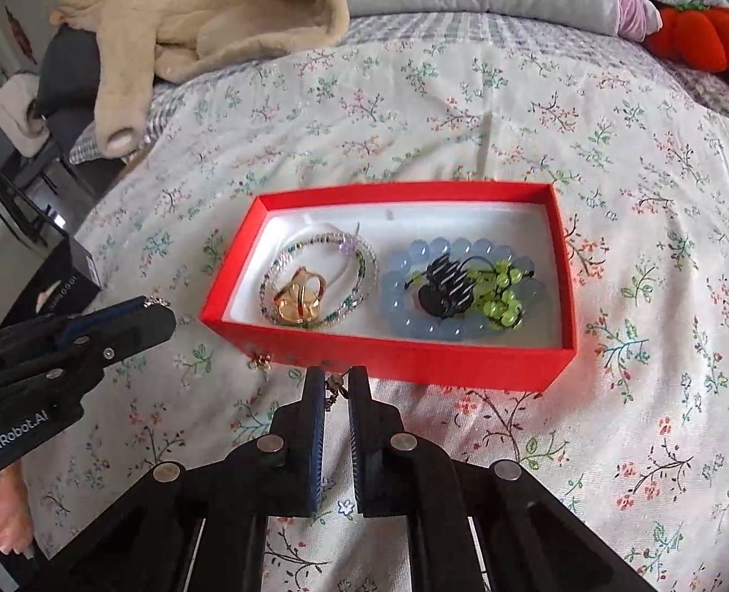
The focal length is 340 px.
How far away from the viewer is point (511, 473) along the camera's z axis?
0.063 m

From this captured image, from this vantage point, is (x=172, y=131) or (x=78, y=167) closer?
(x=172, y=131)

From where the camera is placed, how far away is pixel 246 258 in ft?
0.651

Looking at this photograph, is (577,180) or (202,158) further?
(202,158)

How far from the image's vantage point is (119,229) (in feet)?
1.118

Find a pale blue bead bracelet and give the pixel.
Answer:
(447, 327)

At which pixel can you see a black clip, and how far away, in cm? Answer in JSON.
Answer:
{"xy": [444, 288], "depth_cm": 13.8}

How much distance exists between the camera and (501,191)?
164 millimetres

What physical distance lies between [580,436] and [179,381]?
25.0cm

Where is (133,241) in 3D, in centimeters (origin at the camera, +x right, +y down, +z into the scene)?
(-25.6, -6.0, 30.8)

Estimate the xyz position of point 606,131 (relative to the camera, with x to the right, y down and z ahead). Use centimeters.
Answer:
(26.4, -17.2, 26.1)

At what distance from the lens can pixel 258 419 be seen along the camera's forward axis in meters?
0.182

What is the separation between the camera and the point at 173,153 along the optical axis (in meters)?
0.436

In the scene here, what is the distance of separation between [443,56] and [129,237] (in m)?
0.433

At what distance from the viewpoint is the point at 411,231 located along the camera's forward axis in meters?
0.184

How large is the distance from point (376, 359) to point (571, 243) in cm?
15.1

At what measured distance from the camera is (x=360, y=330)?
0.535 feet

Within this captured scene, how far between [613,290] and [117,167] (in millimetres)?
1079

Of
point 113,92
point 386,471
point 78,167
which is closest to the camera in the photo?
point 386,471

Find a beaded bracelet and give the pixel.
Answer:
(321, 272)
